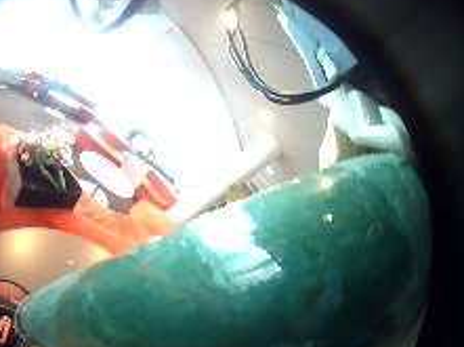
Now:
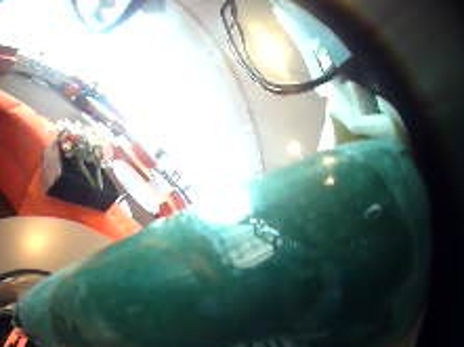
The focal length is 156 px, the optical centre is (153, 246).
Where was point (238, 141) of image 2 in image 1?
[209, 113]
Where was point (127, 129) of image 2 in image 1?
[95, 115]
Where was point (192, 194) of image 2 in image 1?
[172, 173]
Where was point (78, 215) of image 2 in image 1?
[48, 218]
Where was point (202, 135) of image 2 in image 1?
[172, 111]
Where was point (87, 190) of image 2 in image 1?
[52, 193]
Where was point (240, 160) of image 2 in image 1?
[213, 132]
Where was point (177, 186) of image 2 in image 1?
[153, 164]
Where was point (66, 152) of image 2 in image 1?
[25, 162]
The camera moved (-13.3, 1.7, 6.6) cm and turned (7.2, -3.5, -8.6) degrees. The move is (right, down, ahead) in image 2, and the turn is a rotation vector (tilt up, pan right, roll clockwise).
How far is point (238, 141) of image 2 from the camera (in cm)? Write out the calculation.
Same point in image 1: (209, 113)
Lens distortion: too large to triangulate
Estimated depth ≈ 338.4 cm
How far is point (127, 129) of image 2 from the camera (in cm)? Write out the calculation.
Same point in image 1: (95, 115)
Lens distortion: too large to triangulate
Estimated depth ≈ 401.7 cm
